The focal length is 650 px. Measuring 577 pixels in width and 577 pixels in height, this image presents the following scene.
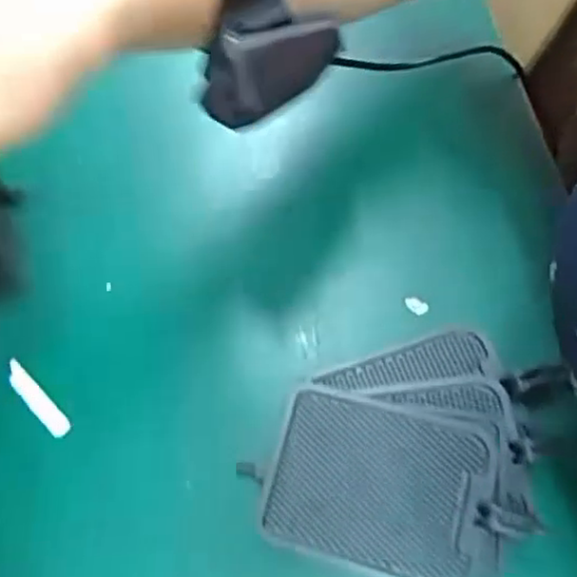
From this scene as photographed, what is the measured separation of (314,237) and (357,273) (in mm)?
34

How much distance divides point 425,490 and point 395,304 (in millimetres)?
115

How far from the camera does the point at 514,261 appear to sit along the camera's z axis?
373 mm

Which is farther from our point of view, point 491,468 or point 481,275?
point 481,275

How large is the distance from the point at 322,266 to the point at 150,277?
0.11m

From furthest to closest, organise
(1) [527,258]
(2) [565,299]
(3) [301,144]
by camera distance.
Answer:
(3) [301,144] > (1) [527,258] > (2) [565,299]

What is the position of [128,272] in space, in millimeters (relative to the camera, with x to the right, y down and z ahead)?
(-100, -10, 396)

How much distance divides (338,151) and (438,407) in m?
0.17

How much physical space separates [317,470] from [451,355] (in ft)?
0.30

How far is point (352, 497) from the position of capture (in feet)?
1.01

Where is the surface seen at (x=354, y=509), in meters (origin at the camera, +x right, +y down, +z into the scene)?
(0.030, 0.104, 0.306)

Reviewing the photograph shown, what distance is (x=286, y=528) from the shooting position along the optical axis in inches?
11.70

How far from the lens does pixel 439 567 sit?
29.3 cm

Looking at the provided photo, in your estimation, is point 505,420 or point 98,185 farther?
point 98,185

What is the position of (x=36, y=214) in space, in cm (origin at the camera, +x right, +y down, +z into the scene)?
(-15.4, -4.5, 38.1)

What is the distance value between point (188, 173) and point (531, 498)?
25.6 cm

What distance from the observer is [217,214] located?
40.2cm

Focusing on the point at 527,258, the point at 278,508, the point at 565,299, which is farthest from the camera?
the point at 527,258

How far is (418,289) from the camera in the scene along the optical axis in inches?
15.12

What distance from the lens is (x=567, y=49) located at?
1.403 feet

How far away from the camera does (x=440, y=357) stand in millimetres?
341

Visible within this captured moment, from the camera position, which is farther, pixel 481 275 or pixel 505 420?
pixel 481 275

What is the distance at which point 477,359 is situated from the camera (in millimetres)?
339
